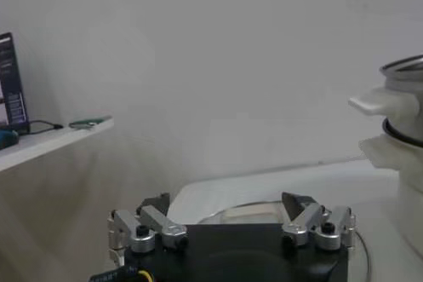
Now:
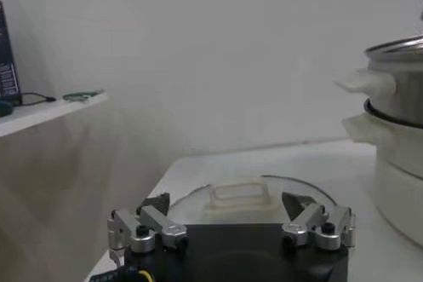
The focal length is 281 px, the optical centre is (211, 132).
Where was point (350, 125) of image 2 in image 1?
[368, 148]
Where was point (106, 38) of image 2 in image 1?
[113, 65]
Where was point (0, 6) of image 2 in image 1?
[10, 37]
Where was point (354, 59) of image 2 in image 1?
[365, 76]
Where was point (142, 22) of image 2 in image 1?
[148, 47]
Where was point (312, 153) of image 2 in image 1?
[327, 175]
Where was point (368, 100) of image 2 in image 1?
[387, 121]
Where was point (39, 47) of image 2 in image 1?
[47, 75]
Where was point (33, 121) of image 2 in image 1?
[38, 151]
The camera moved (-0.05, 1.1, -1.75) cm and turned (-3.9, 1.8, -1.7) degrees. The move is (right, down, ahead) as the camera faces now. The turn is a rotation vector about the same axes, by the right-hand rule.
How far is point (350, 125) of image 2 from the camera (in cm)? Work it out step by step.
Match in image 1: (368, 148)
Lens distortion: small
Without the rotation = (368, 148) rotated by (3.9, -1.8, 1.7) degrees = (356, 133)
Disparity in y = 133 − 125 = 8 px, too small to triangulate
Depth by eye ≈ 35.9 cm
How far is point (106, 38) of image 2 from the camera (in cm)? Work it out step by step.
Match in image 1: (113, 65)
Lens distortion: small
Without the rotation = (113, 65) rotated by (3.9, -1.8, 1.7) degrees = (103, 40)
Disparity in x = 103 − 106 = -3 px, too small to triangulate
Depth by eye ≈ 71.6 cm
